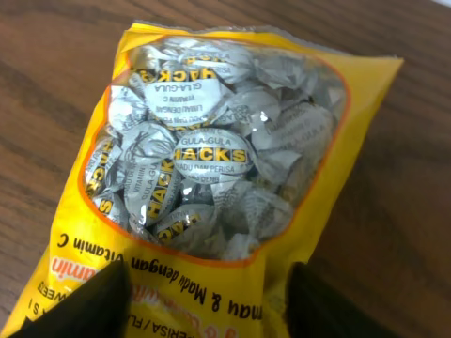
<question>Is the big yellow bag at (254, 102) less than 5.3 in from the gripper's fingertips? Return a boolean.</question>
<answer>True</answer>
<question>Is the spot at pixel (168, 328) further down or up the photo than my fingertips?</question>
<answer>Down</answer>
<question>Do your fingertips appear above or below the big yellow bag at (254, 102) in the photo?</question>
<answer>Below</answer>
